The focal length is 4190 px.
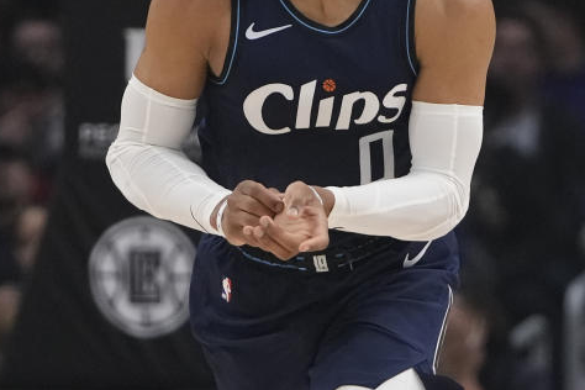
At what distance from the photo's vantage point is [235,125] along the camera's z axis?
978 centimetres

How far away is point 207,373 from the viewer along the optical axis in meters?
12.9

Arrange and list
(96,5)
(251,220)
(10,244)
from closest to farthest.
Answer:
1. (251,220)
2. (96,5)
3. (10,244)

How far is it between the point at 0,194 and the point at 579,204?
9.53 ft

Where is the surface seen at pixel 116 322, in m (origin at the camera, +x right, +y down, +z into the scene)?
(-0.54, 0.39, 12.90)

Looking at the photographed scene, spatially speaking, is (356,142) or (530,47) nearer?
(356,142)

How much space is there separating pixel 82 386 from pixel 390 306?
10.9ft

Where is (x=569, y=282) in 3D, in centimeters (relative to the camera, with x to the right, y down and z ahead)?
(124, 39, 1875)

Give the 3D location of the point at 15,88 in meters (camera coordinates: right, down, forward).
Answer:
(-1.33, -0.51, 20.15)

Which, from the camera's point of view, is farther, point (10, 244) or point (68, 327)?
point (10, 244)

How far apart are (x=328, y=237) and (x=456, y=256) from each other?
964 millimetres

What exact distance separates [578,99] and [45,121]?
262 centimetres

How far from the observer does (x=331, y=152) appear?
9.71 meters

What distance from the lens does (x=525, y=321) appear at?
1840cm

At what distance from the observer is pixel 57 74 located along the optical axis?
20662 mm

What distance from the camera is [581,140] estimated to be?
19.1 meters

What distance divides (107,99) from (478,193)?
227 inches

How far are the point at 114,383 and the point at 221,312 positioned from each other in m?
2.86

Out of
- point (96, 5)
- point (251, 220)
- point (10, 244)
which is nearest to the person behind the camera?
point (251, 220)

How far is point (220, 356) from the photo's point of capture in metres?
10.1

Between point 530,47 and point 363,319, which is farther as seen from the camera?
point 530,47

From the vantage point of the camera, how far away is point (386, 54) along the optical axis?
958 centimetres

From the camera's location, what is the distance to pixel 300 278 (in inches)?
388
